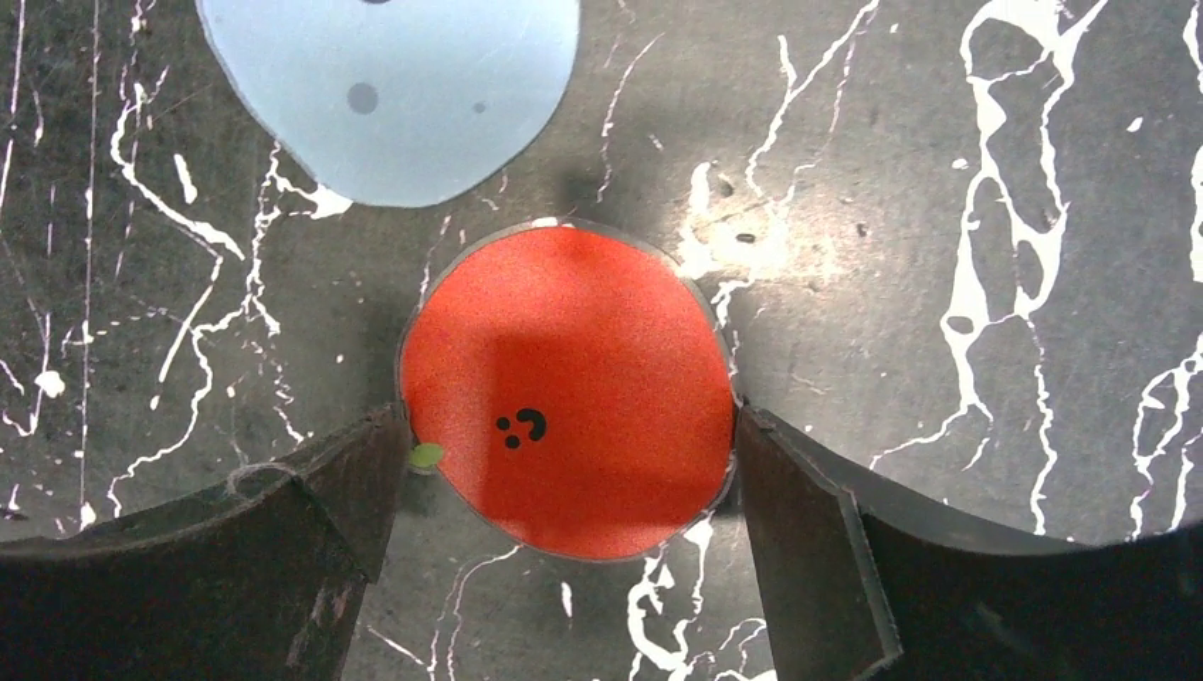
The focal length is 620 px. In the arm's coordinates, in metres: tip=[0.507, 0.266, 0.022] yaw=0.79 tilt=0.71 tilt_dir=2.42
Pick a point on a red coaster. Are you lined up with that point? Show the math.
Red coaster: at (568, 390)
Spot straight below the gripper: (570, 419)
Gap right in the image ≈ 0.000 m
Gap up in the image ≈ 0.008 m
Image right, in the arm's axes = (cos(yaw), sin(yaw)) = (cos(0.79), sin(0.79)) = (0.704, 0.710)
Image up, in the arm's axes = (-sin(yaw), cos(yaw)) = (-0.710, 0.704)
Move = gap right · image right + gap up · image up = 0.000 · (0.704, 0.710) + 0.008 · (-0.710, 0.704) = (-0.006, 0.006) m
Target = tip + move = (0.507, 0.266) + (-0.006, 0.006) = (0.501, 0.272) m
Distance to move = √((-0.006)² + 0.006²) = 0.008 m
Lined up (within 0.02 m)? 0.008 < 0.02, so yes
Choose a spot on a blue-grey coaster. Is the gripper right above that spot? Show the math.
Blue-grey coaster: at (389, 84)
Spot straight below the gripper: (570, 419)
Gap right in the image ≈ -0.039 m
Gap up in the image ≈ 0.078 m
Image right, in the arm's axes = (cos(yaw), sin(yaw)) = (cos(0.79), sin(0.79)) = (0.704, 0.710)
Image up, in the arm's axes = (-sin(yaw), cos(yaw)) = (-0.710, 0.704)
Move = gap right · image right + gap up · image up = -0.039 · (0.704, 0.710) + 0.078 · (-0.710, 0.704) = (-0.083, 0.027) m
Target = tip + move = (0.507, 0.266) + (-0.083, 0.027) = (0.424, 0.293) m
Distance to move = √((-0.083)² + 0.027²) = 0.087 m
Lined up (within 0.02 m)? 0.087 ≥ 0.02, so no
